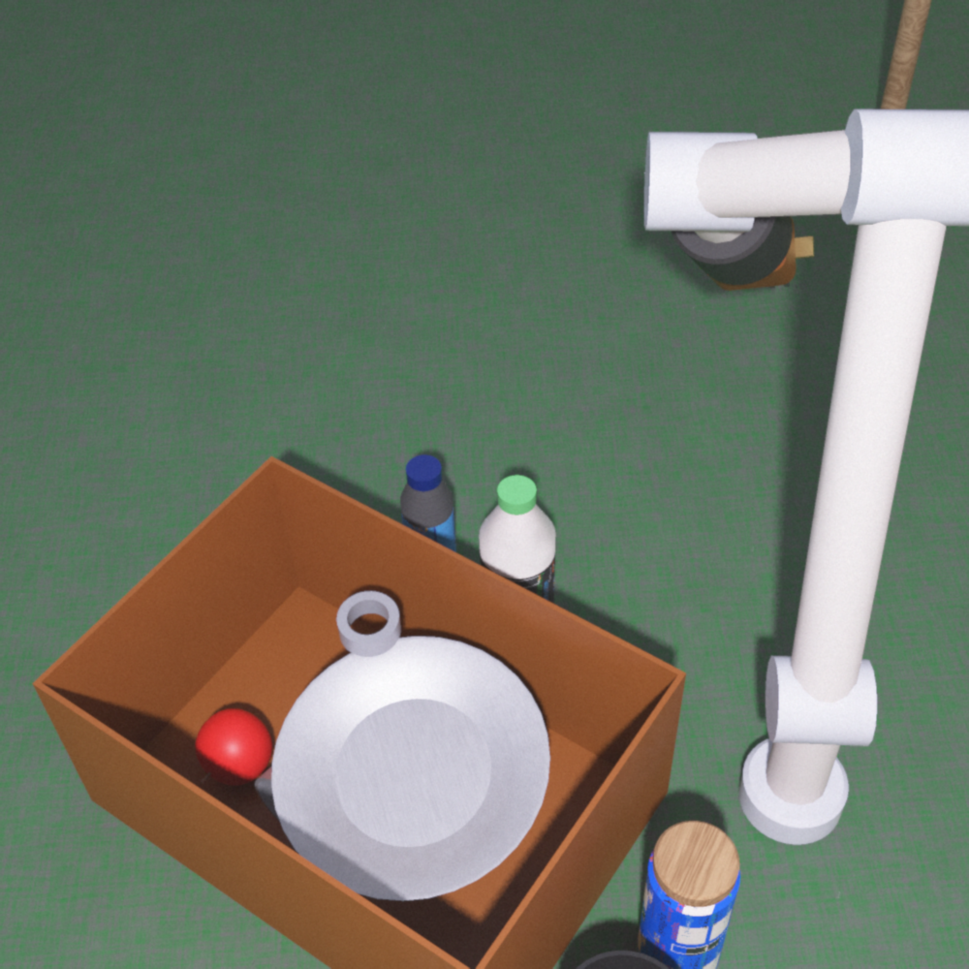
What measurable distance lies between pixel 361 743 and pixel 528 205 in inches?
30.97

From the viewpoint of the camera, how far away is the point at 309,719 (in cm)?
100.2

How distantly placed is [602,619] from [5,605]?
1.756 feet

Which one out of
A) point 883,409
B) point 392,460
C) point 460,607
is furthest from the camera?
point 392,460

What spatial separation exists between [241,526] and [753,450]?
514 mm

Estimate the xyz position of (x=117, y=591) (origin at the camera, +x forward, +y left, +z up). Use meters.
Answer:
(1.211, 0.332, -0.097)

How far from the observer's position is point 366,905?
83.0cm

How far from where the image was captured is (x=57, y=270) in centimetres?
151.6

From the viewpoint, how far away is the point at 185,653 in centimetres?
109.2

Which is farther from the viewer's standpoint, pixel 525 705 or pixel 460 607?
pixel 460 607

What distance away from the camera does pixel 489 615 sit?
3.403 ft

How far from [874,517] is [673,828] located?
0.796ft

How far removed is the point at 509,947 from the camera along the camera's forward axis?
83.3 centimetres

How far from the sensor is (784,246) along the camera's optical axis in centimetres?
96.0

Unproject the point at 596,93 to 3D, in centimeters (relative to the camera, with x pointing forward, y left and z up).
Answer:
(172.5, -14.4, 50.4)

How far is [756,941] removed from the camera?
38.67 inches

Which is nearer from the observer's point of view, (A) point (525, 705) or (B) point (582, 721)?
(A) point (525, 705)
